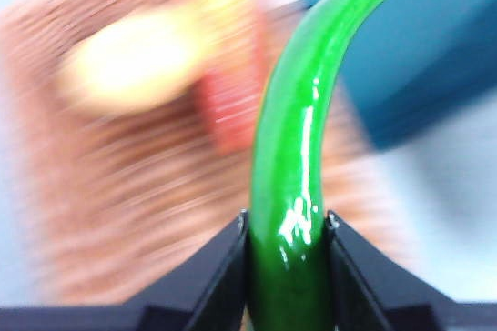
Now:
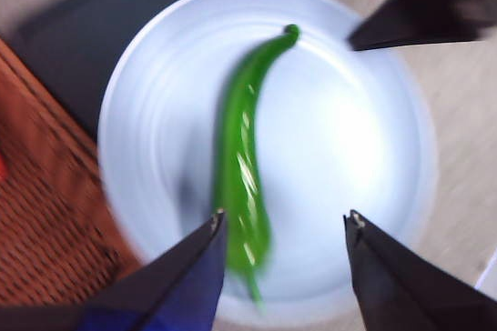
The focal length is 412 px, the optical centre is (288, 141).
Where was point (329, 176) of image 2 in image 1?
out of view
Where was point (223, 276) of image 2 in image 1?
on the gripper
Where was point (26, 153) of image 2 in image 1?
hidden
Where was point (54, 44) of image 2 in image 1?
hidden
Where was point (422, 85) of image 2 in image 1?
out of view
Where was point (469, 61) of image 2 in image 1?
out of view
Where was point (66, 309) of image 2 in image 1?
on the gripper
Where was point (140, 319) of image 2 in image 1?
on the gripper
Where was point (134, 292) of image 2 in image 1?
on the gripper
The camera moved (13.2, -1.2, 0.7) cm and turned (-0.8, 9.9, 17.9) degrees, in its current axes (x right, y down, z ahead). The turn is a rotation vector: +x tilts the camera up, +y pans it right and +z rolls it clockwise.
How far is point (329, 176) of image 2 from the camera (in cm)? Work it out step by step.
Same point in image 1: out of view, so can't triangulate
Depth ≈ 30.4 cm
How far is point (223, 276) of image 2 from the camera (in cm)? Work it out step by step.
Same point in image 1: it moves with the camera, so can't triangulate
Depth ≈ 10.9 cm
